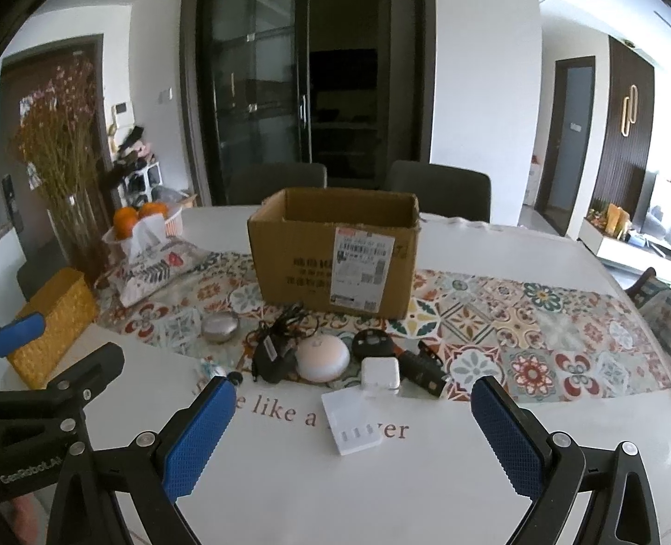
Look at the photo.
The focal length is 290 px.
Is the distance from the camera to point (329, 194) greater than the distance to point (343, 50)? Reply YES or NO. NO
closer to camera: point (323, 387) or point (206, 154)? It looks like point (323, 387) is nearer.
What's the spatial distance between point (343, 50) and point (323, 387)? About 223.6 cm.
